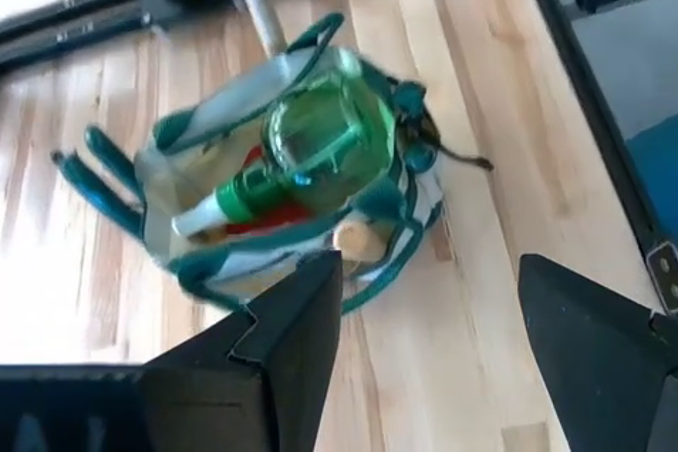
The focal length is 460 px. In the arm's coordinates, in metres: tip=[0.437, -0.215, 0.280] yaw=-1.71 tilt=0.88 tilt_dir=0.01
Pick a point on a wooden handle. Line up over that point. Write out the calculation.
Wooden handle: at (356, 239)
Going straight down, the gripper lands at: (469, 400)
Offset right in the image ≈ -0.050 m
Offset up in the image ≈ 0.069 m
Image right, in the arm's axes = (cos(yaw), sin(yaw)) = (cos(-1.71), sin(-1.71)) = (-0.139, -0.990)
Image up, in the arm's axes = (-sin(yaw), cos(yaw)) = (0.990, -0.139)
Move = offset right × image right + offset up × image up = -0.050 × (-0.139, -0.990) + 0.069 × (0.990, -0.139) = (0.075, 0.040) m
Target = tip + move = (0.437, -0.215) + (0.075, 0.040) = (0.512, -0.175) m
Distance to move = √(0.075² + 0.040²) = 0.085 m
Lined up to begin with (within 0.02 m)? 0.085 ≥ 0.02, so no
